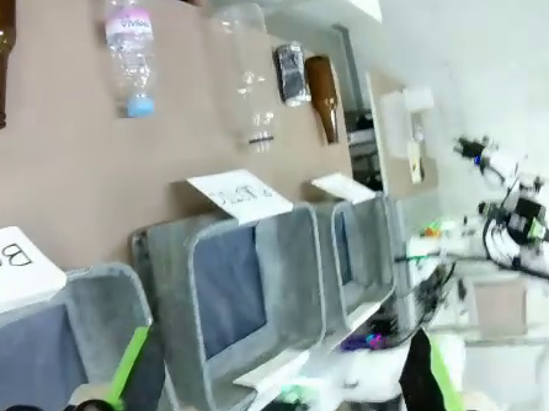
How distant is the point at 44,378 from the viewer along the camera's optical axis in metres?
0.42

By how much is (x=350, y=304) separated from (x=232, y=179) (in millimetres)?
396

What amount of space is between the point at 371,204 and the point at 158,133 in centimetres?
57.0

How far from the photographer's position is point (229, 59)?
0.81 metres

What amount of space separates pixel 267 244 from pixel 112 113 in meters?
0.33

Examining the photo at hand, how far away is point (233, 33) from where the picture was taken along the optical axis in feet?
2.63

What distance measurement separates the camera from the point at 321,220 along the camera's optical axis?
2.466ft

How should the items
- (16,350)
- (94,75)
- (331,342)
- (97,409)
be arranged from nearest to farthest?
(97,409) → (16,350) → (94,75) → (331,342)

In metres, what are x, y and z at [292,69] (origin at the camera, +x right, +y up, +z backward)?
(0.040, 0.286, -0.910)

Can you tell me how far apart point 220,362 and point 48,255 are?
312 mm

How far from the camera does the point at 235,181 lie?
26.10 inches

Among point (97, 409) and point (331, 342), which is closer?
point (97, 409)

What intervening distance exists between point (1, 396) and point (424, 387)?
431mm

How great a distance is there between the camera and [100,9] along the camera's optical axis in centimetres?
56.8

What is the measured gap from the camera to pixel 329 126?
105.0 centimetres

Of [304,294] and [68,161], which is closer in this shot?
[68,161]

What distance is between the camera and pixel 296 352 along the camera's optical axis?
690 millimetres

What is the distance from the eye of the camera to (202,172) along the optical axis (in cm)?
72.2

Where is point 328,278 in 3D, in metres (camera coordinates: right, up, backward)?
(0.093, -0.125, -0.759)

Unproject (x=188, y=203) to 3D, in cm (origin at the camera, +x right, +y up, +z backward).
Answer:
(-13.2, 0.4, -68.2)

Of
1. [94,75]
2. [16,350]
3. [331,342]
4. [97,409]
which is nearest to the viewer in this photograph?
[97,409]

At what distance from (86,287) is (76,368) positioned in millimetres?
103

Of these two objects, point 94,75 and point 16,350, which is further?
point 94,75
